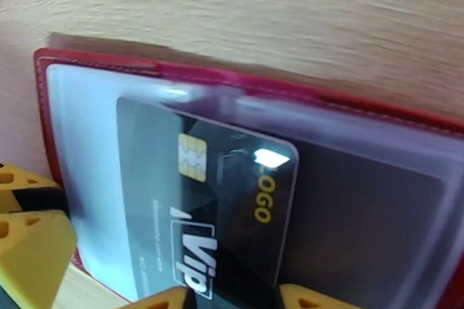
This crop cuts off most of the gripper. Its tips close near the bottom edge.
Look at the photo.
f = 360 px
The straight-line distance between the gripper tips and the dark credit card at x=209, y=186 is 3.5 cm.
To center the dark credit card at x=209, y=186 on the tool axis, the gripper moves 0.7 cm left and 3.1 cm up.
